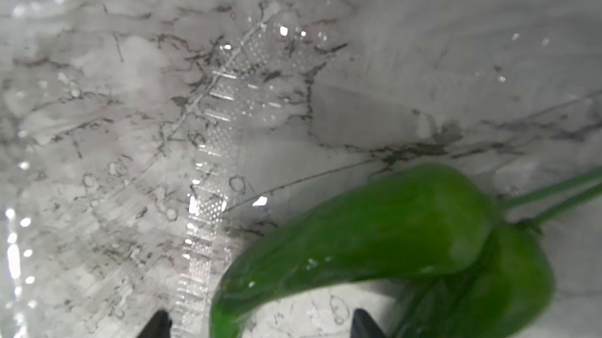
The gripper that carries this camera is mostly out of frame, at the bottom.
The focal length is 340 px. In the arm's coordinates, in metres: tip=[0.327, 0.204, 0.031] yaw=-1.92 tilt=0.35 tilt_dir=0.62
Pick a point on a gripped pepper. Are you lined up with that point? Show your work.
Gripped pepper: at (415, 225)
Going straight down, the gripper lands at: (270, 311)
Error right in the picture ~ 0.036 m
Error up in the picture ~ 0.033 m
Picture right, in the arm's axes = (cos(yaw), sin(yaw)) = (cos(-1.92), sin(-1.92)) = (-0.342, -0.940)
Picture up, in the arm's axes = (-sin(yaw), cos(yaw)) = (0.940, -0.342)
Move = error right * picture right + error up * picture up = 0.036 * (-0.342, -0.940) + 0.033 * (0.940, -0.342) = (0.019, -0.045) m
New position = tip + move = (0.327, 0.204) + (0.019, -0.045) = (0.346, 0.159) m
Distance to move = sqrt(0.019**2 + (-0.045)**2) = 0.049 m
Lined up (within 0.02 m)? 0.049 >= 0.02, so no
